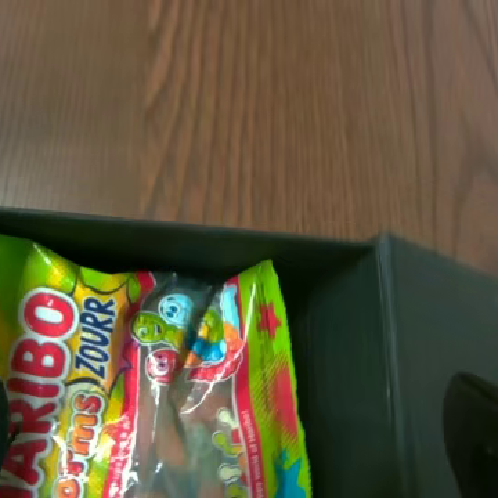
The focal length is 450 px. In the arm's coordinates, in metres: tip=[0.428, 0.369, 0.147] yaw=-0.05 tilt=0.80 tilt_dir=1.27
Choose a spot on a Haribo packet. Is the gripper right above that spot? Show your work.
Haribo packet: at (137, 357)
Where the gripper would land: (154, 408)
Error right in the picture ≈ -0.009 m
Error up in the picture ≈ 0.023 m
Picture right, in the arm's axes = (cos(yaw), sin(yaw)) = (cos(-0.05), sin(-0.05)) = (0.999, -0.050)
Picture up, in the arm's axes = (-sin(yaw), cos(yaw)) = (0.050, 0.999)
Move = error right × picture right + error up × picture up = -0.009 × (0.999, -0.050) + 0.023 × (0.050, 0.999) = (-0.008, 0.023) m
Target = tip + move = (0.428, 0.369) + (-0.008, 0.023) = (0.420, 0.392) m
Distance to move = √((-0.008)² + 0.023²) = 0.024 m
Lined up (within 0.02 m)? 0.024 ≥ 0.02, so no
